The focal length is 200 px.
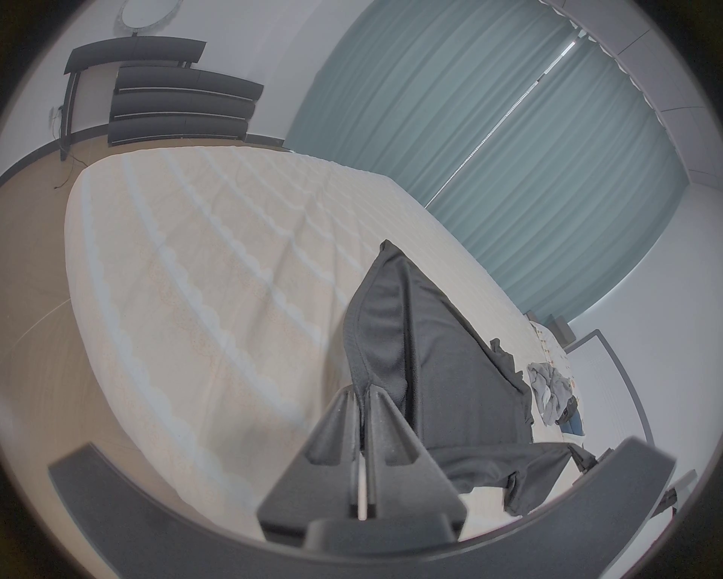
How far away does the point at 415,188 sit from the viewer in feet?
4.70

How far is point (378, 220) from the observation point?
20.20 inches

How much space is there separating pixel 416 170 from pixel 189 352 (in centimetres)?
169.6

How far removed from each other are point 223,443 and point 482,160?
5.821 feet

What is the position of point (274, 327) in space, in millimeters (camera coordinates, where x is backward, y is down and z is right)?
(-180, 37, -84)

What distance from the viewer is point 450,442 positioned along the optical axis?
187 millimetres

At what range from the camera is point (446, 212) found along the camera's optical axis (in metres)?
1.41

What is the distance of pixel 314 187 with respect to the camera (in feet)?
1.39

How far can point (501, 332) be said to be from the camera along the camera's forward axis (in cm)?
57.0

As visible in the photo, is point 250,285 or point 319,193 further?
point 319,193

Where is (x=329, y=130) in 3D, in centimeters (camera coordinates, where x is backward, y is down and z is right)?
(-149.9, -148.2, -28.8)

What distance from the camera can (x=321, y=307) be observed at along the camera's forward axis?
0.745 feet

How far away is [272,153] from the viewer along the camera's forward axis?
427mm

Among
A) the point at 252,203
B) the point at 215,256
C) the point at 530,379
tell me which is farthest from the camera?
the point at 530,379

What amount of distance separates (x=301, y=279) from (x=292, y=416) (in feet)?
0.50

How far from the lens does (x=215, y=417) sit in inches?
4.19

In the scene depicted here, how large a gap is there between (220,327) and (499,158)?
1757 mm

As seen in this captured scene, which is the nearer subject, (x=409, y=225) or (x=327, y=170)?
(x=327, y=170)

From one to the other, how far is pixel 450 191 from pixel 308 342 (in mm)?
1583

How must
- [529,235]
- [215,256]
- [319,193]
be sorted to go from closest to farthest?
[215,256] → [319,193] → [529,235]

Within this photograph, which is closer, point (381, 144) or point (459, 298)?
point (459, 298)

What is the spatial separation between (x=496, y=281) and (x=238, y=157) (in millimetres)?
1820

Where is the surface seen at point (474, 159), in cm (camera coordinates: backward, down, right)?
(-114.1, -95.7, 84.2)
